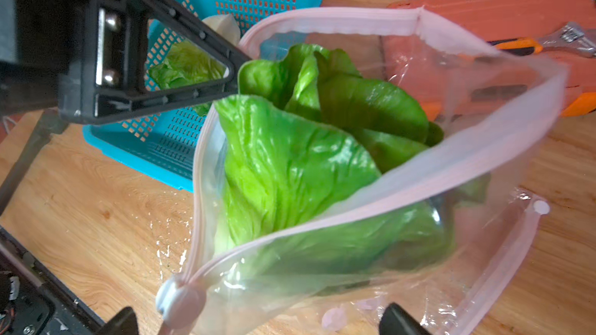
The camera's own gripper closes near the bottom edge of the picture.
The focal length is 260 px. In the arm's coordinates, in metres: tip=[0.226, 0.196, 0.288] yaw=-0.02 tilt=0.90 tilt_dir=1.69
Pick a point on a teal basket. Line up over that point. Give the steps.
Teal basket: at (152, 143)
Spot straight below the gripper: (300, 304)
Gap right in the image ≈ -0.259 m
Gap up in the image ≈ 0.251 m
Image right, in the arm's axes = (cos(yaw), sin(yaw)) = (cos(-0.02), sin(-0.02)) = (1.000, -0.020)
Image up, in the arm's axes = (-sin(yaw), cos(yaw)) = (0.020, 1.000)
Move = gap right × image right + gap up × image up = -0.259 × (1.000, -0.020) + 0.251 × (0.020, 1.000) = (-0.254, 0.256) m
Target = tip + move = (0.226, 0.196) + (-0.254, 0.256) = (-0.028, 0.452) m
Distance to move = √((-0.254)² + 0.256²) = 0.361 m
Already lined up (within 0.02 m)? 0.361 ≥ 0.02, so no
